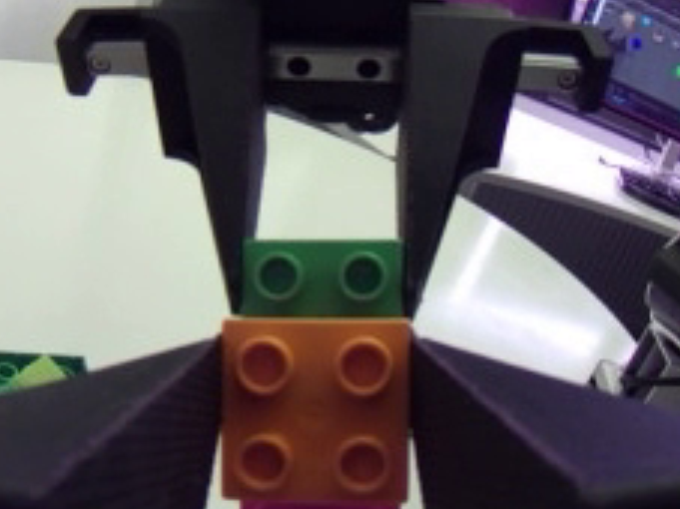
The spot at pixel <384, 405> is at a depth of 0.111 meters.
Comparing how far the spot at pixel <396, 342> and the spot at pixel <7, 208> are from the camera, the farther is the spot at pixel <7, 208>.
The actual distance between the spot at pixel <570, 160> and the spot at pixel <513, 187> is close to 0.382 meters.
